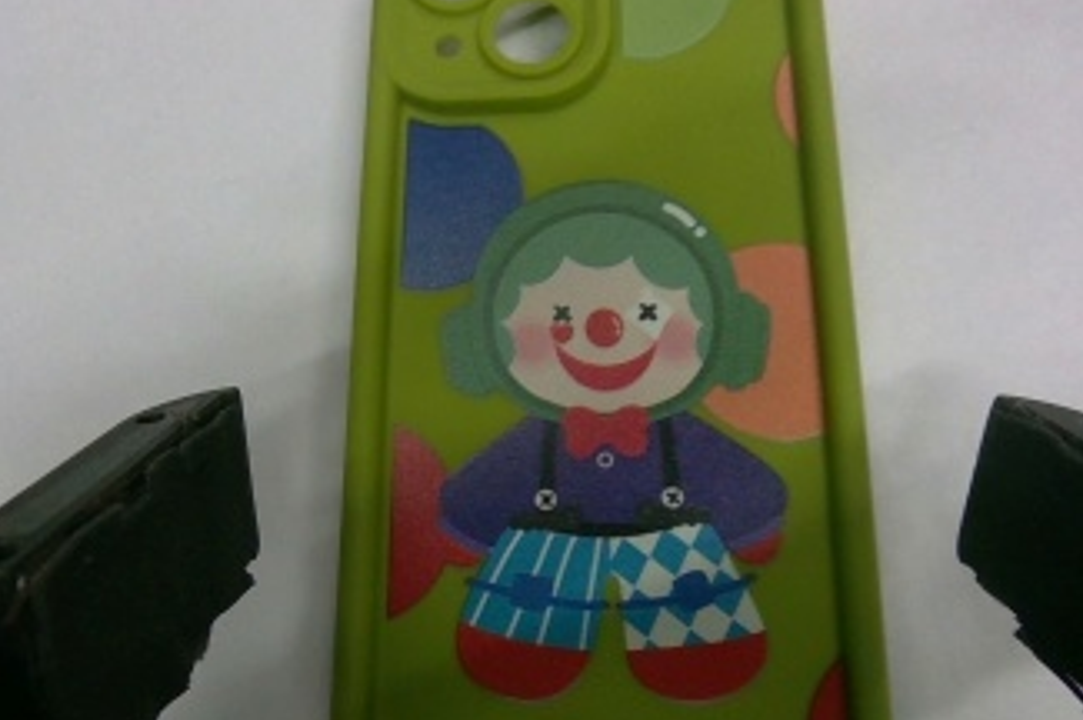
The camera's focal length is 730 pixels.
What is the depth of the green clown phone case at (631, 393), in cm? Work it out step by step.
Real size ≈ 7.5 cm
Edges: (351, 393), (858, 393)
Size in the image = 858 - 351 = 507 px
Depth = focal length · real size / size in the image = 730 · 7.5 / 507 = 10.8 cm
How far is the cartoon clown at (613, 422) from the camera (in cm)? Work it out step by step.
Real size ≈ 6.4 cm
Edges: (613, 185), (613, 608)
Size in the image = 608 - 185 = 423 px
Depth = focal length · real size / size in the image = 730 · 6.4 / 423 = 11.0 cm
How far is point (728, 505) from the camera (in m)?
0.104
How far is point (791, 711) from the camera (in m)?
0.099
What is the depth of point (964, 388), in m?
0.115
